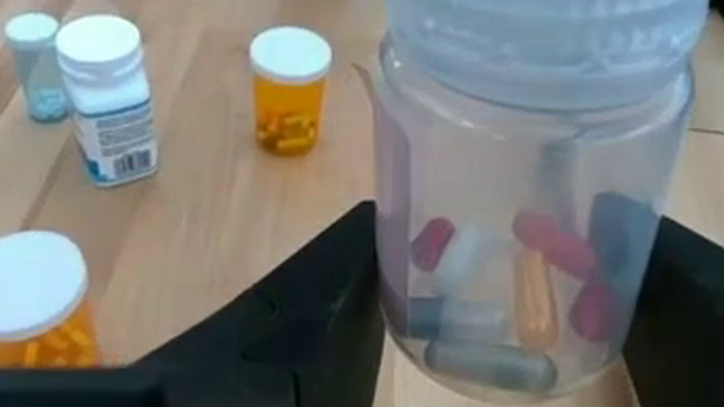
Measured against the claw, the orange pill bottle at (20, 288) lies left.
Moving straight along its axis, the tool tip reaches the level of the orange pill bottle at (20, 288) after 12cm.
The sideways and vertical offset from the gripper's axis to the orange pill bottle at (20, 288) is 16cm to the left and 10cm down.
